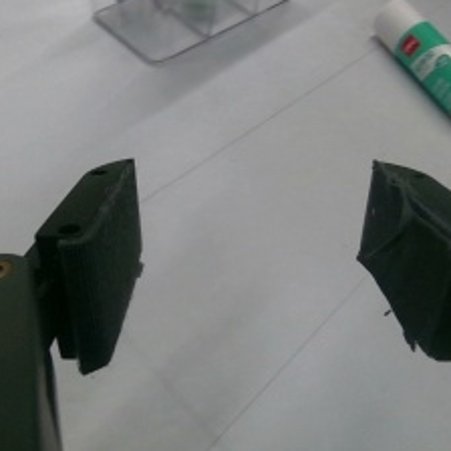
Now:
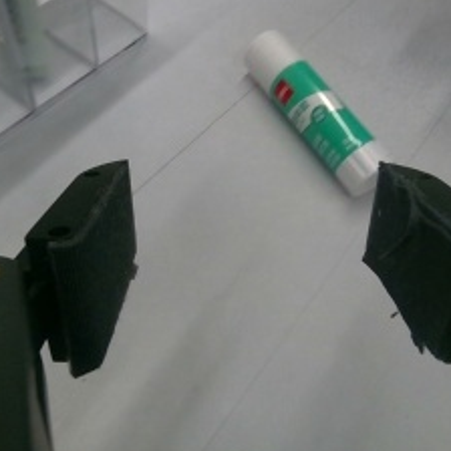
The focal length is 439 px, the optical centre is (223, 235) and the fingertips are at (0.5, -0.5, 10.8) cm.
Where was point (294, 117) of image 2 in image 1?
[419, 66]
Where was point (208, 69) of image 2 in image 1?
[341, 29]
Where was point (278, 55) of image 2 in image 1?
[406, 17]
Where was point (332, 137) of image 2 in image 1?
out of view
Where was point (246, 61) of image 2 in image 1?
[375, 24]
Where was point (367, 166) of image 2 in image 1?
out of view
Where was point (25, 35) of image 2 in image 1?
out of view
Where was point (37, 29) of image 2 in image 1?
out of view
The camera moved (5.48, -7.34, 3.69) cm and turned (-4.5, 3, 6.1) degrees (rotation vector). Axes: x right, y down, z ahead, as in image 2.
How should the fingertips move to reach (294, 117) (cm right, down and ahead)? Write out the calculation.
Match in image 1: (419, 66)
Lens distortion: small
Corrected for the turn = (419, 66) rotated by (4.5, -3, -6.1) degrees = (377, 10)
Shift in y = 10 − 117 = -107 px
Pixels from centre = 10 − 235 = -225 px
Depth = (focal length × move down − pixels from centre × move ahead) / shift = (439 × (-7.34) − (-225) × 3.69) / (-107) = (-3222.26 − (-830.25)) / (-107) = -2392.01 / (-107) = 22.4 cm
Right of the camera = (x − centre x) × depth / focal length = (294 − 223) × 22.4 / 439 = 3.6 cm
Down from the camera = (y − centre y) × depth / focal length = (117 − 235) × 22.4 / 439 = -6.0 cm
From the fingertips = (right, down, depth) − fingertips = (3.6, -6.0, 22.4) − (0.5, -0.5, 10.8) = (3.1, -5.5, 11.6) cm
Would the fingertips close on that exact spot? no
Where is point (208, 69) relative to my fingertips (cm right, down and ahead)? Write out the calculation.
Match in image 1: (341, 29)
Lens distortion: small
Corrected for the turn = (341, 29) rotated by (4.5, -3, -6.1) degrees = (296, -23)
Shift in y = -23 − 69 = -92 px
Pixels from centre = -23 − 235 = -258 px
Depth = (focal length × move down − pixels from centre × move ahead) / shift = (439 × (-7.34) − (-258) × 3.69) / (-92) = (-3222.26 − (-952.02)) / (-92) = -2270.24 / (-92) = 24.7 cm
Right of the camera = (x − centre x) × depth / focal length = (208 − 223) × 24.7 / 439 = -0.8 cm
Down from the camera = (y − centre y) × depth / focal length = (69 − 235) × 24.7 / 439 = -9.3 cm
From the fingertips = (right, down, depth) − fingertips = (-0.8, -9.3, 24.7) − (0.5, -0.5, 10.8) = (-1.3, -8.8, 13.9) cm
Would the fingertips close on that exact spot? no
